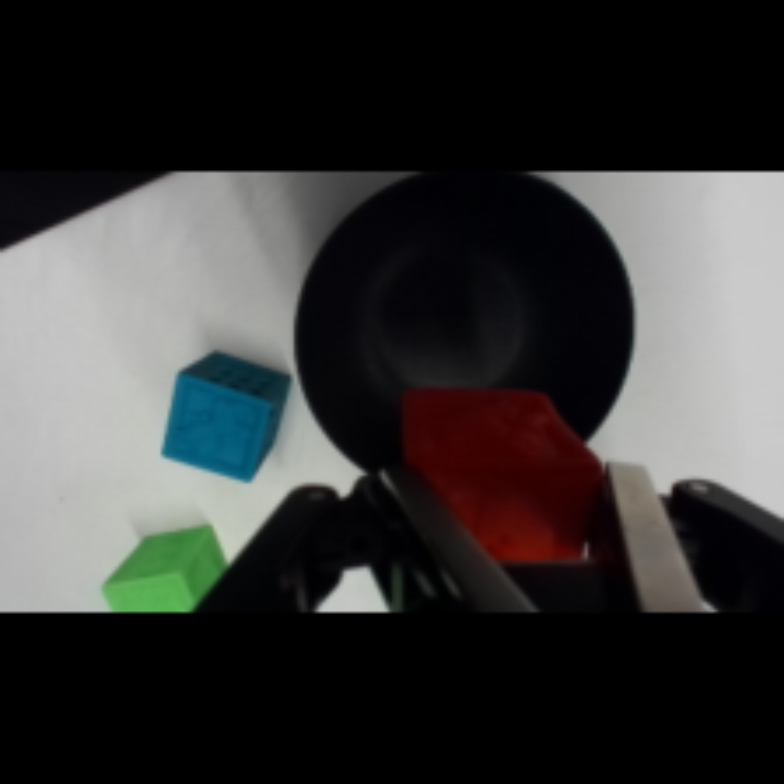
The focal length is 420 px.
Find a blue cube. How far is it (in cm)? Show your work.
Position in the image: (225, 411)
Edge pixels: (208, 471), (241, 360)
Size in pixels = sqrt((241 - 208)^2 + (471 - 360)^2) = 116 px
True size ≈ 7.3 cm
Depth = focal length * true size / size in pixels = 420 * 7.3 / 116 = 26.4 cm
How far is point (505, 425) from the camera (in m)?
0.130
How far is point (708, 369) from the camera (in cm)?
28.0
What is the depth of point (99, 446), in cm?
30.6
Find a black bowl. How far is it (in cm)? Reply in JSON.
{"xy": [439, 281], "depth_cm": 26.7}
